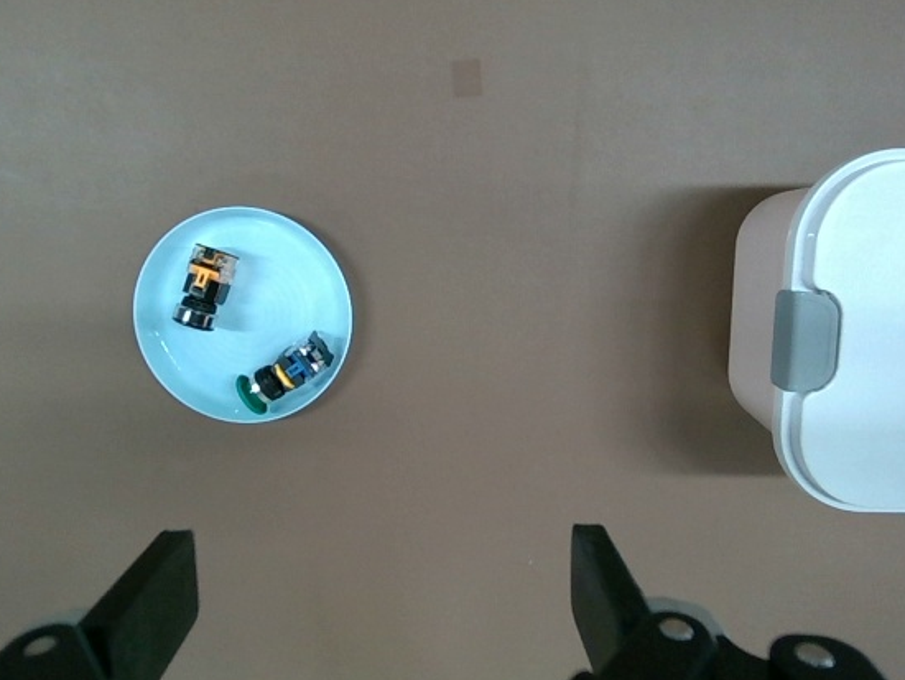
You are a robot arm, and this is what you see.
Is the claim 'the orange switch @ (204,288) is not on the right side of the photo' correct?
Yes
If the camera had to face away from the green cap @ (250,395), which way would it rotate, right or left?
Right
Turn this photo upside down. Is the gripper then to the left or right of the green cap @ (250,395)?
Left
